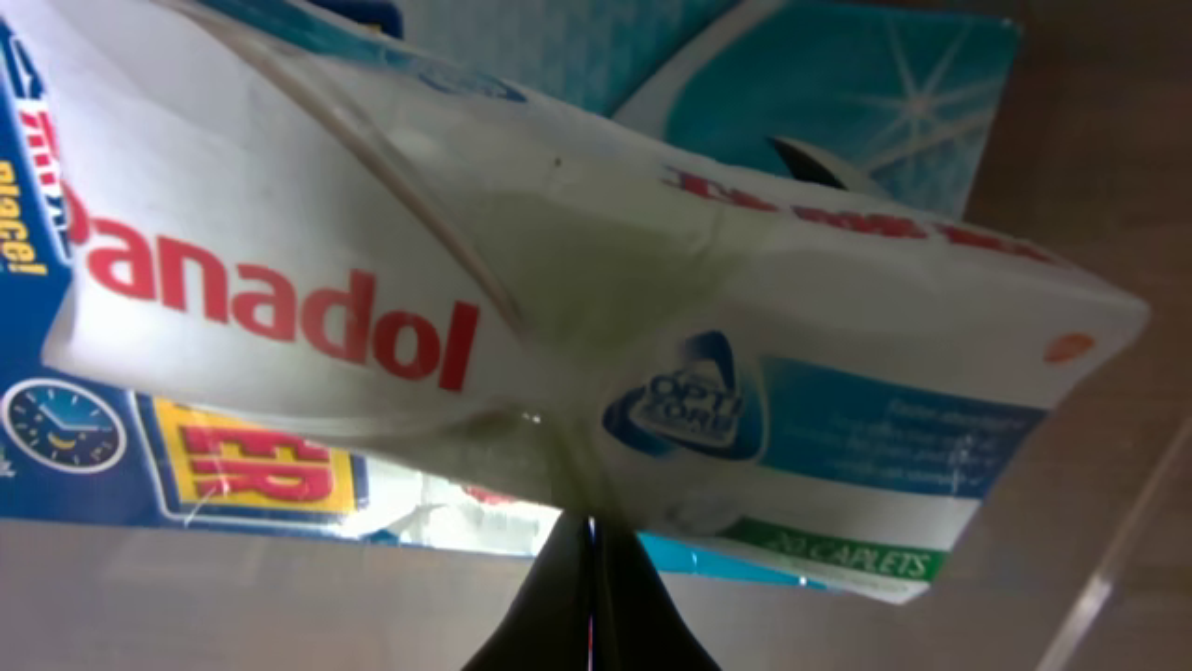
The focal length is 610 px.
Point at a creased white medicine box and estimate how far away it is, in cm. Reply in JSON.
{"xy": [557, 319], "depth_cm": 7.3}
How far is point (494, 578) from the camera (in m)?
0.159
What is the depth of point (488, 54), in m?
0.084
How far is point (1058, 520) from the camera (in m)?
0.147
